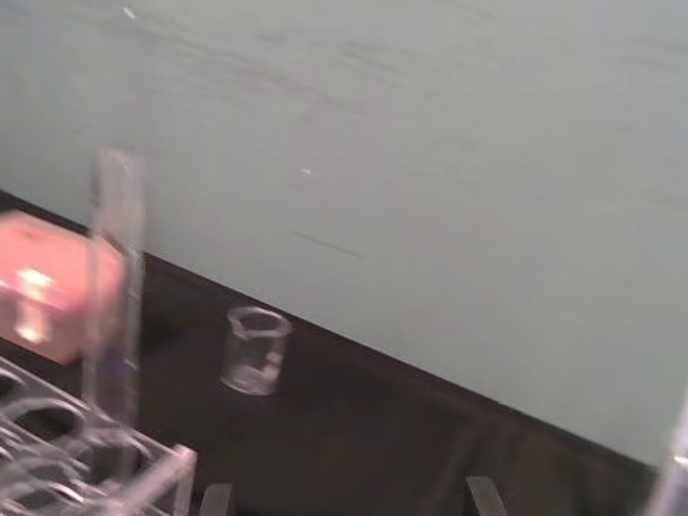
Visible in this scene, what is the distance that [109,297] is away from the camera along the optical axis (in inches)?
8.54

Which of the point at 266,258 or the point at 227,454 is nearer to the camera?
the point at 227,454

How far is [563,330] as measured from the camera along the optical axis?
0.72 metres

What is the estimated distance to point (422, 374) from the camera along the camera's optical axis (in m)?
0.48

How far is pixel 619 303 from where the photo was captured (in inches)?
27.00

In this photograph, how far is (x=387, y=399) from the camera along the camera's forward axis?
1.416ft

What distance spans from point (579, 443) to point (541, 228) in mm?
317

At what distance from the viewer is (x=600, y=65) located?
63.7 centimetres

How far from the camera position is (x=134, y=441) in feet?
0.76

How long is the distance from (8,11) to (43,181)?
10.60 inches

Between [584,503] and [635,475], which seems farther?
[635,475]

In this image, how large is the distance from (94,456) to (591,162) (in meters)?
0.60

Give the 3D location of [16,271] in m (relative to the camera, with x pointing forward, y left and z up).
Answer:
(0.364, 0.212, -0.008)

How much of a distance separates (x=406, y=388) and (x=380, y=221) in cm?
35.4

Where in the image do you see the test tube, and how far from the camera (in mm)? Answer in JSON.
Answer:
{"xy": [115, 302], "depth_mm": 218}

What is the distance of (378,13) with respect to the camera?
707mm

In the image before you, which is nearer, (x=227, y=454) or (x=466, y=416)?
(x=227, y=454)

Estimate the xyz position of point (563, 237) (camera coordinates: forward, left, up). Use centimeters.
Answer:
(69.1, -25.6, 2.3)
